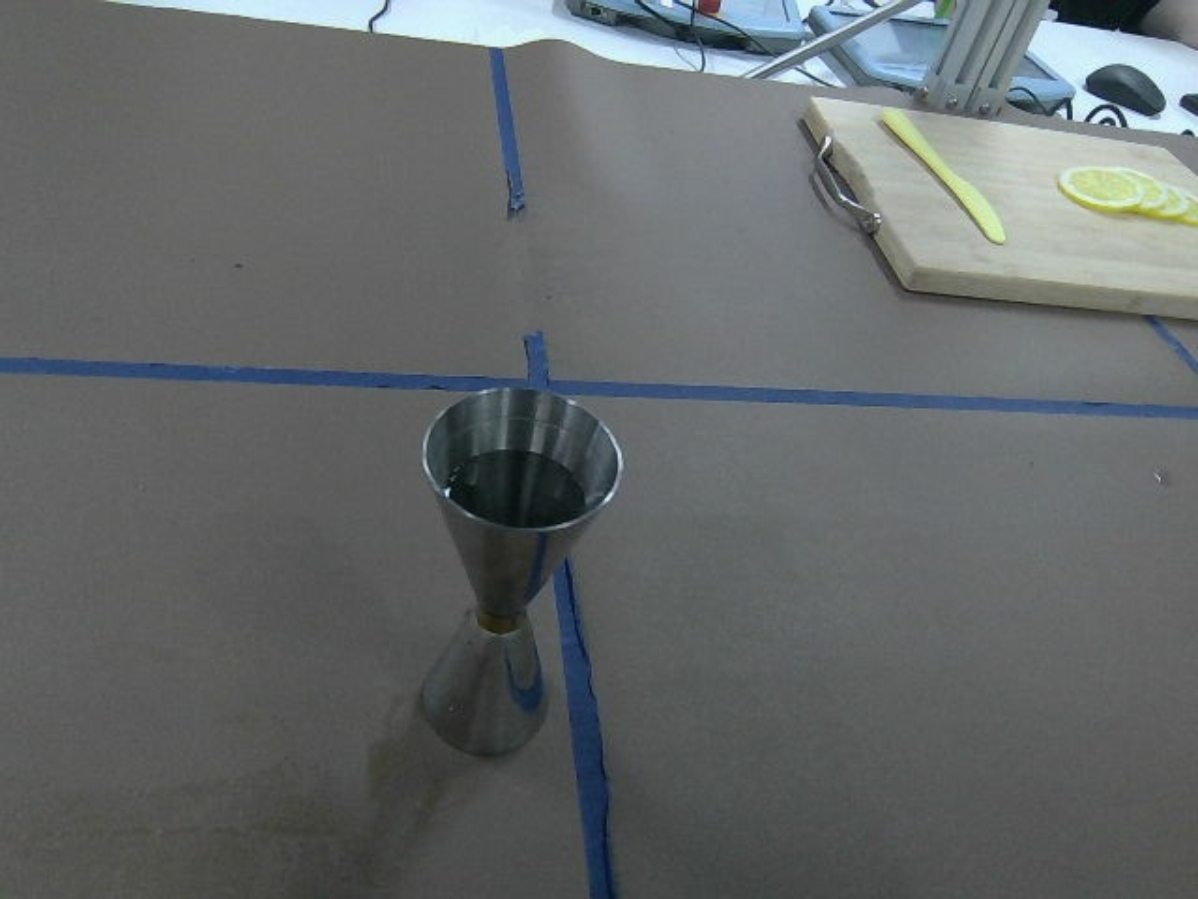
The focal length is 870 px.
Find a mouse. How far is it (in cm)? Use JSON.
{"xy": [1125, 85], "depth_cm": 116.4}
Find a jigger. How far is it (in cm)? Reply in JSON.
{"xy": [521, 467], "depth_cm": 22.8}
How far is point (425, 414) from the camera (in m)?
0.379
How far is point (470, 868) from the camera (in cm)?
25.1
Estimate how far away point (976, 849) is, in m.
0.281
